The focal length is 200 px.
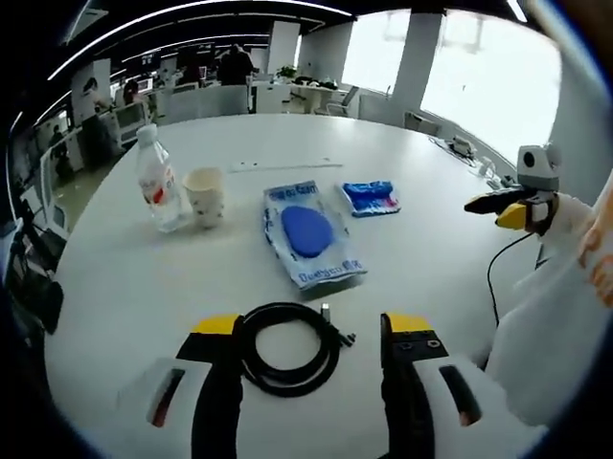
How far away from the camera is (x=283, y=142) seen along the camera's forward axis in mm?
601

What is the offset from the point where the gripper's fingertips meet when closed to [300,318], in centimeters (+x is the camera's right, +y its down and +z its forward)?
(-1.2, 5.7, 9.4)

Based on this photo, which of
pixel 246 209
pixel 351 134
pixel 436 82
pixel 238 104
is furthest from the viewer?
pixel 436 82

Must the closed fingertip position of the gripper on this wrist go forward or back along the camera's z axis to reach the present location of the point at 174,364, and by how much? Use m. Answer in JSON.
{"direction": "back", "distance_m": 0.075}

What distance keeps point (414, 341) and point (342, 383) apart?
0.146m

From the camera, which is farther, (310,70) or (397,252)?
(310,70)

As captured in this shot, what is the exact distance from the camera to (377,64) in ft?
8.359

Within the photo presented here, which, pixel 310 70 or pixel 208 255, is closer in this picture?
pixel 208 255

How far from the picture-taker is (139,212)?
0.294 meters

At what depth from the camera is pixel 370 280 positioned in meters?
0.275

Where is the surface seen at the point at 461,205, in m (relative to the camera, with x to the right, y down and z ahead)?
(0.472, -0.069, 0.514)

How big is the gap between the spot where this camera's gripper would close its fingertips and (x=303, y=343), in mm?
108

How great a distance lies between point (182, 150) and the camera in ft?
1.636

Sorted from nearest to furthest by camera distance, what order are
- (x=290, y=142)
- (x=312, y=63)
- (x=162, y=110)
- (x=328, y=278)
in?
(x=328, y=278), (x=290, y=142), (x=162, y=110), (x=312, y=63)

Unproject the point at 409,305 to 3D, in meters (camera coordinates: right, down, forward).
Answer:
(0.138, 0.112, 0.250)

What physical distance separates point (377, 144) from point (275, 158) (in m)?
0.461

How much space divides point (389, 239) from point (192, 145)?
2.042 ft

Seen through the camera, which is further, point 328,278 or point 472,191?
point 472,191

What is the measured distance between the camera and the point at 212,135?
1.977 ft

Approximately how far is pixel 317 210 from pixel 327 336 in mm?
216

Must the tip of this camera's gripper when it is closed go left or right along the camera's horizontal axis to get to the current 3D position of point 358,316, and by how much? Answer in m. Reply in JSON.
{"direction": "right", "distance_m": 0.060}

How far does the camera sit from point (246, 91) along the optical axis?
34.15 inches

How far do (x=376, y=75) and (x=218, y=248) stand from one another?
12.478 ft

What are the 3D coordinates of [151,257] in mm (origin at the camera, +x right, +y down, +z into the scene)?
(-245, 47, 235)

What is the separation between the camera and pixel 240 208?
344mm

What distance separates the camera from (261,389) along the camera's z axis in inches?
5.92

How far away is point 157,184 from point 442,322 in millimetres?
455
